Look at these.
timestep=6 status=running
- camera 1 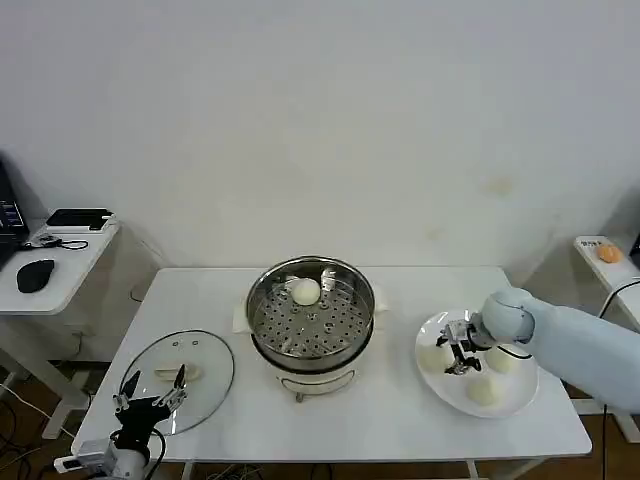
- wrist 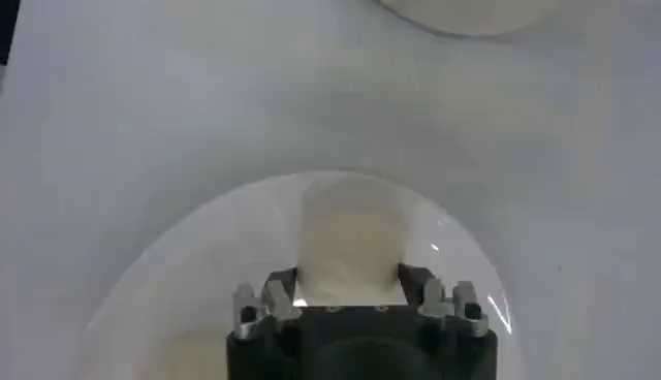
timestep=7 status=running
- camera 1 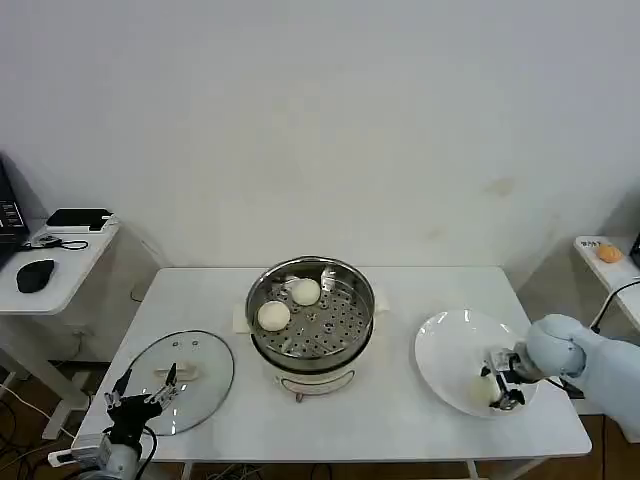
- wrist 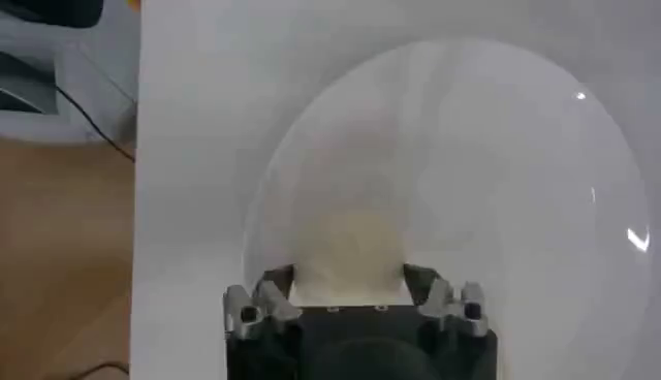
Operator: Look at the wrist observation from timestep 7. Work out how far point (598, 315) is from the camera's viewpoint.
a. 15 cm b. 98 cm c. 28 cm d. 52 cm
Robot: c
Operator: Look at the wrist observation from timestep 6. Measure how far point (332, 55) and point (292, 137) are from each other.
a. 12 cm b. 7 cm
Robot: b
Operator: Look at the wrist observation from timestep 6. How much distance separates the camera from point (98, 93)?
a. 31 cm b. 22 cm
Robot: b
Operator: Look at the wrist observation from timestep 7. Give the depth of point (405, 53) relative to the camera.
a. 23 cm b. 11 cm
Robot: a
